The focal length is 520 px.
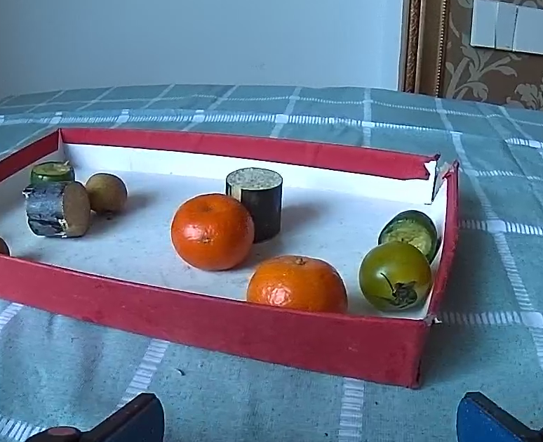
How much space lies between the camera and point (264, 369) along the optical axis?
217mm

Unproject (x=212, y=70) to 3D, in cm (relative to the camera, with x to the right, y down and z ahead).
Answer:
(-10.9, -27.2, 92.0)

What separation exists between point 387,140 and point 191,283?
0.963 feet

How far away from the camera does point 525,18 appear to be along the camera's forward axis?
0.837 m

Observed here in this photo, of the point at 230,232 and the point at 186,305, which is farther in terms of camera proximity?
the point at 230,232

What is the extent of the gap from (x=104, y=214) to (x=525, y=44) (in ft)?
2.759

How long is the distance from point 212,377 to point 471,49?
0.840 meters

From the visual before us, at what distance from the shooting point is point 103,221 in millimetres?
338

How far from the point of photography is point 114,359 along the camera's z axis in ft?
0.732

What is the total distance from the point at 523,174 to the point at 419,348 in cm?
29.5

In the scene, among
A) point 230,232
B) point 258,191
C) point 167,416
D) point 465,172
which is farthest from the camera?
point 465,172

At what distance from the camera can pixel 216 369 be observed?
0.217m

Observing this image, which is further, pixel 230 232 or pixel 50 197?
pixel 50 197

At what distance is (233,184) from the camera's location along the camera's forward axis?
0.303 metres

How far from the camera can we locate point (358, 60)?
3.063ft

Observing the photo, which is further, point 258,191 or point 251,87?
point 251,87

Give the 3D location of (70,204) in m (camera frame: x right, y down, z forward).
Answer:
(-0.123, -0.012, 0.306)

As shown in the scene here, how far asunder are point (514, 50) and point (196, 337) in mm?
879

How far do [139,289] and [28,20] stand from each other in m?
0.837

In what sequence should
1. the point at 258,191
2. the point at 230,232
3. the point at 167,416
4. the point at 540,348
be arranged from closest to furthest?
1. the point at 167,416
2. the point at 540,348
3. the point at 230,232
4. the point at 258,191

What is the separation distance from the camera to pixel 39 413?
0.629ft

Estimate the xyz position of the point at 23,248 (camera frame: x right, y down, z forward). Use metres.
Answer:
(-0.159, 0.014, 0.309)

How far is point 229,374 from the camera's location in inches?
8.44
